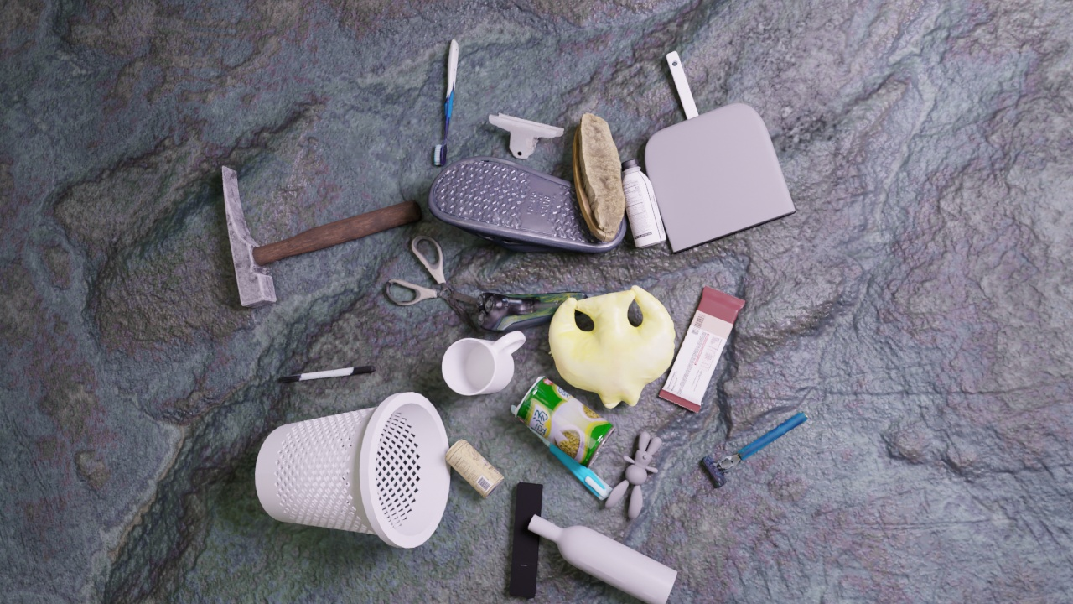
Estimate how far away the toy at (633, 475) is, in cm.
100.4
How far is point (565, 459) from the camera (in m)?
1.028
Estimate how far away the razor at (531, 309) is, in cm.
103.8
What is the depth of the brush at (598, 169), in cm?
101.4
